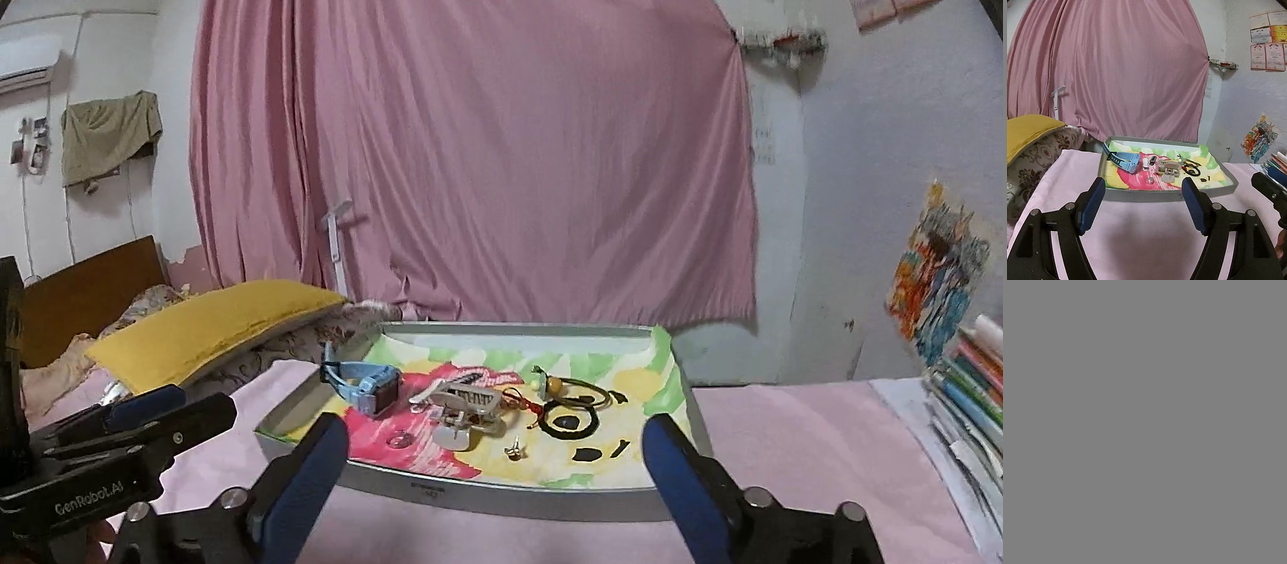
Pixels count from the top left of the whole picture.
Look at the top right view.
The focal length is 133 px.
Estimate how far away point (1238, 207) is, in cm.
23.9
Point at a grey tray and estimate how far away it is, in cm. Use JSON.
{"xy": [1164, 195], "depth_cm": 23.4}
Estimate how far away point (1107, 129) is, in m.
1.307
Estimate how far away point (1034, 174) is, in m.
0.418
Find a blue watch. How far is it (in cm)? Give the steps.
Position in the image: (1127, 162)
Edges: (1107, 156), (1138, 164)
Apparent size = sqrt((1138 - 1107)^2 + (164 - 156)^2) = 32 px
Physical size: about 7.4 cm
Distance from the camera = focal length * physical size / apparent size = 133 * 7.4 / 32 = 30.8 cm
